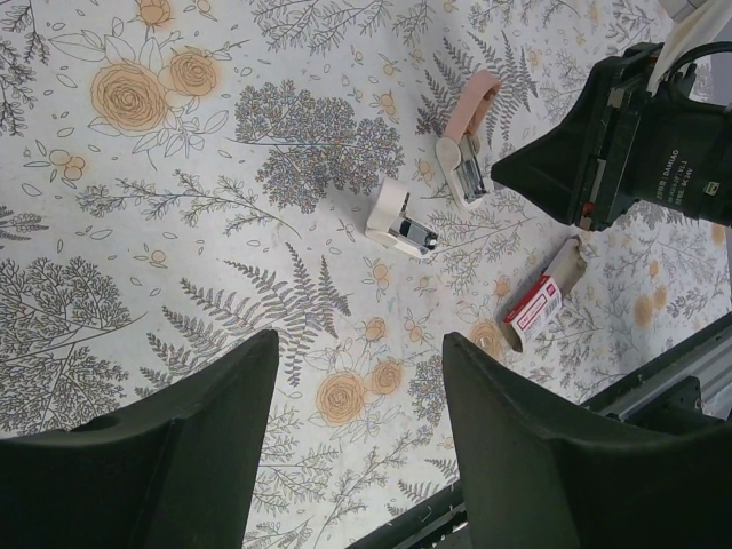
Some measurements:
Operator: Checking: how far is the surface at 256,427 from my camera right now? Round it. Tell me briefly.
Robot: The camera is 5 in from the surface at 256,427.
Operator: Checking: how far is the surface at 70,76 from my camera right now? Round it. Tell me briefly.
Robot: The camera is 9 in from the surface at 70,76.
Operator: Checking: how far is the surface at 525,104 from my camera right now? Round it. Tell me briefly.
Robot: The camera is 17 in from the surface at 525,104.
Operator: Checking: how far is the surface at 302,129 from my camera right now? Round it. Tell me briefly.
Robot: The camera is 12 in from the surface at 302,129.
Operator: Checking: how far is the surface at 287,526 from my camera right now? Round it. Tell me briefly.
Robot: The camera is 12 in from the surface at 287,526.
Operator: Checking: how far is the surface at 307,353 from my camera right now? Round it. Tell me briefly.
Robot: The camera is 12 in from the surface at 307,353.
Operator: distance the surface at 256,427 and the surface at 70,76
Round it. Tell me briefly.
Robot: About 9 in apart.
